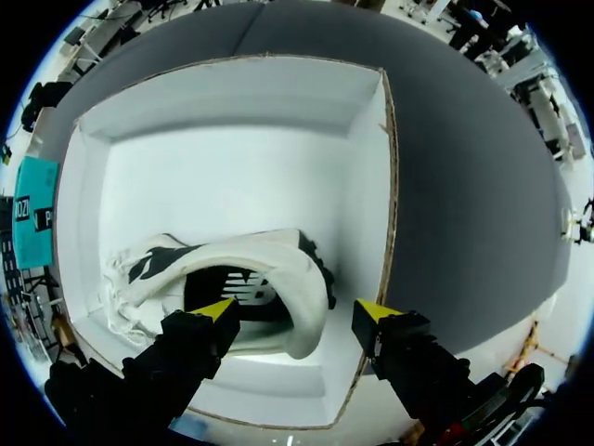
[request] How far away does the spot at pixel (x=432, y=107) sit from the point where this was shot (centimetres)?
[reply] 20.2 centimetres
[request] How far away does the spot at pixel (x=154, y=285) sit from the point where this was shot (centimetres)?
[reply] 11.1 centimetres
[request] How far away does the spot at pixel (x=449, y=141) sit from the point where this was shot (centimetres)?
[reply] 20.2 centimetres
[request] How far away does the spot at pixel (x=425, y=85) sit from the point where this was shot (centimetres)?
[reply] 20.1 centimetres
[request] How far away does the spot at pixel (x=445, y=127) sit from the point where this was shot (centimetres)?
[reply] 20.2 centimetres
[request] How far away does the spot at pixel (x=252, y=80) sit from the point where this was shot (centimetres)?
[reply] 12.2 centimetres
